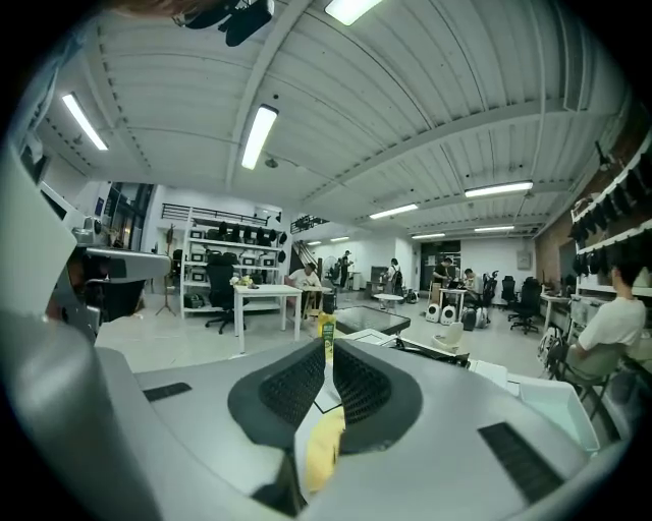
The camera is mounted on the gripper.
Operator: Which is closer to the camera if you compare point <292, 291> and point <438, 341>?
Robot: Point <438, 341>.
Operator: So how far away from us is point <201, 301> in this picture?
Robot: Roughly 2.44 m.
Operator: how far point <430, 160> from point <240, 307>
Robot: Roughly 3.58 m.
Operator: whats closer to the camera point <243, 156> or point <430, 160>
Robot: Point <243, 156>.
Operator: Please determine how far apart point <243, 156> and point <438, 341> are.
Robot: Roughly 3.36 m.
